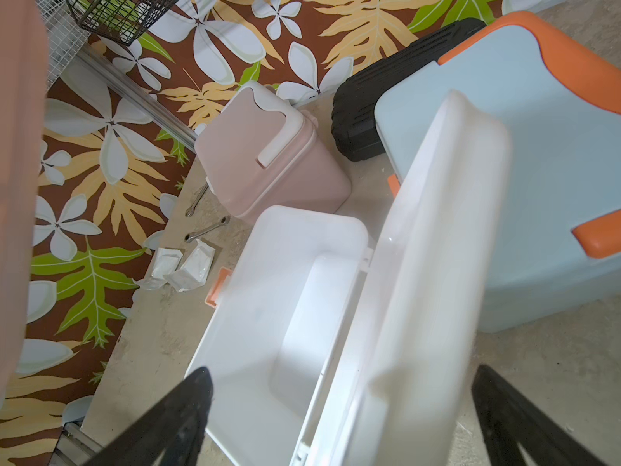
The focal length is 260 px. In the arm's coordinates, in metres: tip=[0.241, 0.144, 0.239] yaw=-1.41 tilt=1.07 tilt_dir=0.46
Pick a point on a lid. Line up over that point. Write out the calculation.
Lid: at (239, 146)
Going straight down, the gripper lands at: (447, 393)
Offset right in the picture ≈ -0.197 m
Offset up in the picture ≈ 0.275 m
Picture right, in the arm's axes = (cos(yaw), sin(yaw)) = (cos(-1.41), sin(-1.41)) = (0.160, -0.987)
Picture up, in the arm's axes = (-sin(yaw), cos(yaw)) = (0.987, 0.160)
Move = offset right * picture right + offset up * picture up = -0.197 * (0.160, -0.987) + 0.275 * (0.987, 0.160) = (0.240, 0.238) m
Target = tip + move = (0.241, 0.144) + (0.240, 0.238) = (0.481, 0.382) m
Length of the move = sqrt(0.240^2 + 0.238^2) = 0.338 m
Lined up before moving (within 0.02 m)? 0.338 >= 0.02, so no
